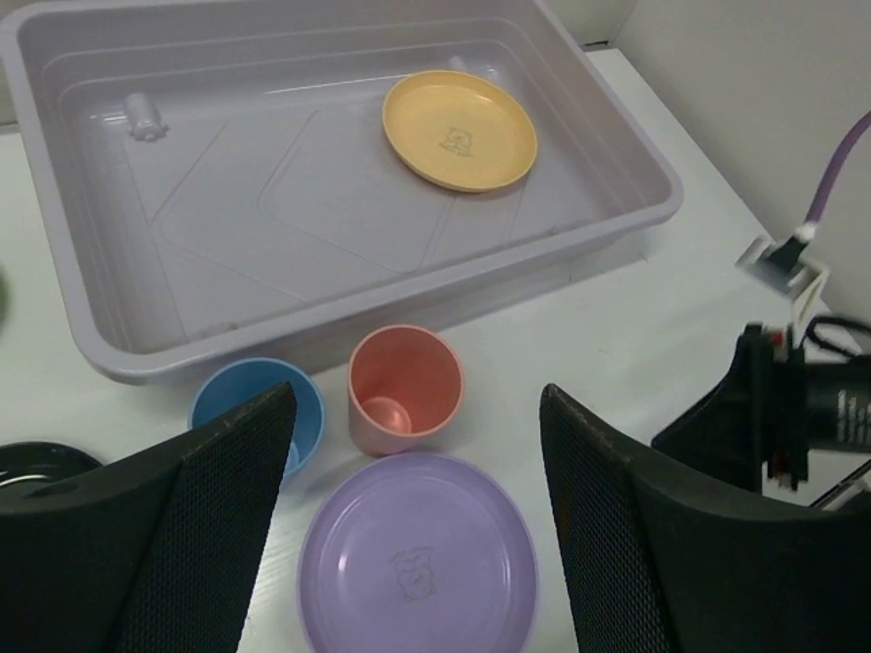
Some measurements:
the blue cup along-axis offset from fingertips (centimeters): 13
distance, fingertips to the black round dish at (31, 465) (centimeters): 40
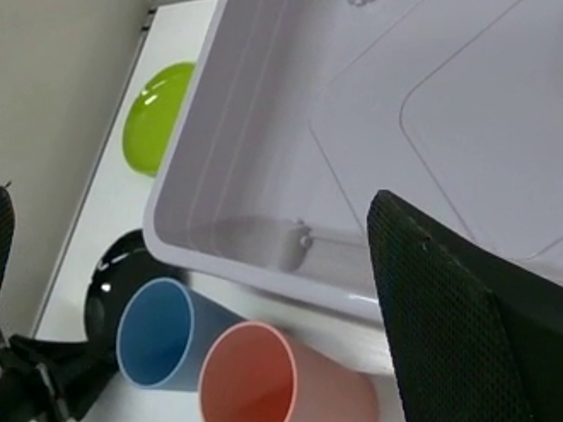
the coral-pink cup along-axis offset from fingertips (centimeters): 8
